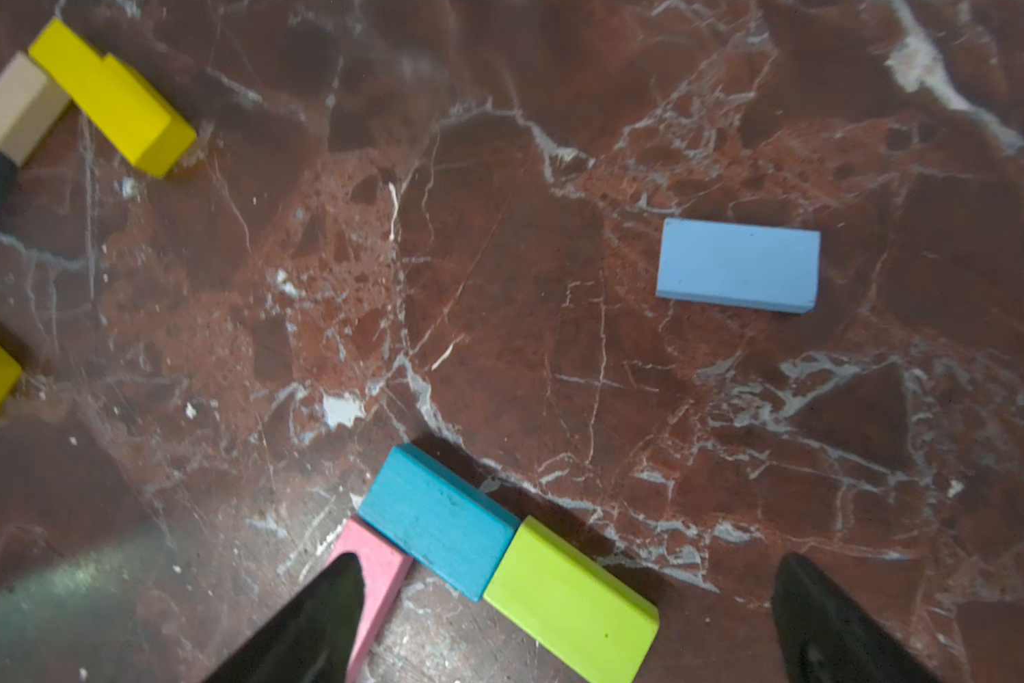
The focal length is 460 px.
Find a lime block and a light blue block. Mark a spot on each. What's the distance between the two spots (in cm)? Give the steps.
Lime block: at (569, 603), depth ≈ 17.2 cm
Light blue block: at (739, 264), depth ≈ 18.4 cm
Offset across the image ≈ 13.7 cm
Depth offset = 18.4 - 17.2 = 1.2 cm
Distance = sqrt(offset across the image^2 + depth offset^2) = sqrt(13.7^2 + 1.2^2) = 13.8 cm
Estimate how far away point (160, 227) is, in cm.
24.2
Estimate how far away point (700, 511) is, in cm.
18.4
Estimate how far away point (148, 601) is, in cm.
20.8
